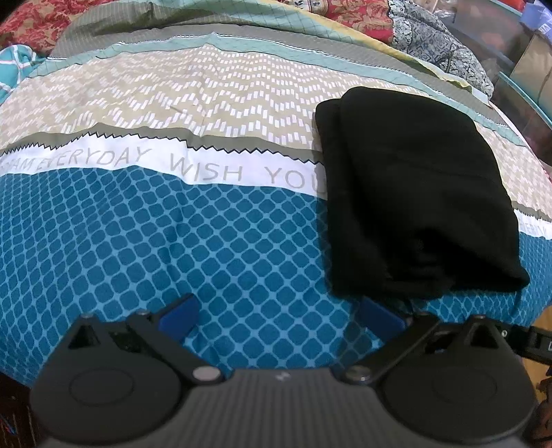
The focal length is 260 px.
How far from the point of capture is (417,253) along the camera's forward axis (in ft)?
0.42

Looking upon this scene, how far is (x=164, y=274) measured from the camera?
135 millimetres

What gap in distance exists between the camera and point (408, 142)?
0.553 ft

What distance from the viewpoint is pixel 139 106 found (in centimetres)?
21.4

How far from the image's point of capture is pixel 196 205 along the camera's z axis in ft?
0.56

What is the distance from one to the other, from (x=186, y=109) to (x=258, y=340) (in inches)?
8.77

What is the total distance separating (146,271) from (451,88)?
82.7cm

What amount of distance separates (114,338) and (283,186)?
15.7 centimetres

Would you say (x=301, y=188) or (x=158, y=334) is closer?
(x=158, y=334)

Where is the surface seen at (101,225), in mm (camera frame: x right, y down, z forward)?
(-119, -8, 139)

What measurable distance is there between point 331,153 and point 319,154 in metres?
0.03

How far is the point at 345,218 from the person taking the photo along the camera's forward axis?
15.7 cm

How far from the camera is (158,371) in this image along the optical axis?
5.6cm

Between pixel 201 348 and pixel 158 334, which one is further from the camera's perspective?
pixel 201 348

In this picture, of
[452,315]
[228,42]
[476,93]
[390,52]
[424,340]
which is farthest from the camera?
[476,93]

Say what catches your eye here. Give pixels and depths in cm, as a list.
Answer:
- bedspread (172, 220): 15.7 cm
- black pants (410, 192): 13.8 cm

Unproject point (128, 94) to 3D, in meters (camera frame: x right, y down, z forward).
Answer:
(-0.180, -0.166, 0.226)

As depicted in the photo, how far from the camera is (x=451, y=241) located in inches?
5.02
